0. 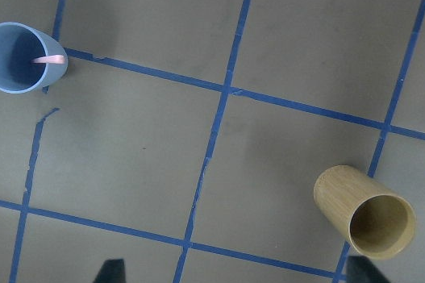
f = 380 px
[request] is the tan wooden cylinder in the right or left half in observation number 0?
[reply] Right.
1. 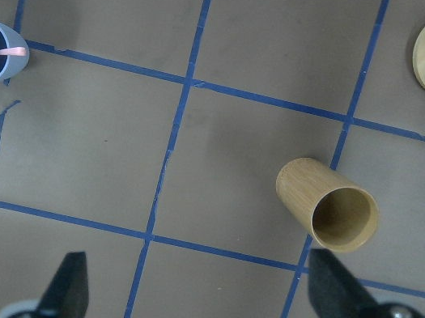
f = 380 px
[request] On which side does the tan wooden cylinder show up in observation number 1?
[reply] Right.
